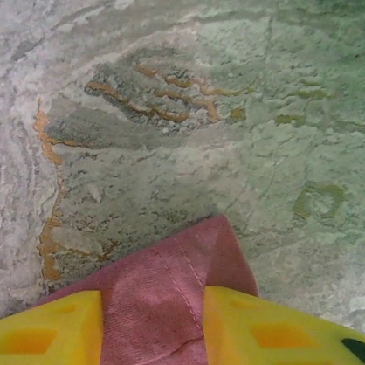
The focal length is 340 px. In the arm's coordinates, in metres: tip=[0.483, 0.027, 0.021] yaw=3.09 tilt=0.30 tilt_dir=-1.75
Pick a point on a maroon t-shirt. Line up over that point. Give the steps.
Maroon t-shirt: pixel (174, 271)
Going straight down, the gripper lands at: (153, 304)
Offset right in the image ≈ 0.007 m
Offset up in the image ≈ 0.009 m
Image right, in the arm's axes = (cos(yaw), sin(yaw)) = (cos(3.09), sin(3.09)) = (-0.999, 0.052)
Image up, in the arm's axes = (-sin(yaw), cos(yaw)) = (-0.052, -0.999)
Move = offset right * image right + offset up * image up = 0.007 * (-0.999, 0.052) + 0.009 * (-0.052, -0.999) = (-0.007, -0.009) m
New position = tip + move = (0.483, 0.027) + (-0.007, -0.009) = (0.476, 0.018) m
Length of the move = sqrt((-0.007)^2 + (-0.009)^2) = 0.011 m
Lined up to begin with (within 0.02 m)? 0.011 < 0.02, so yes
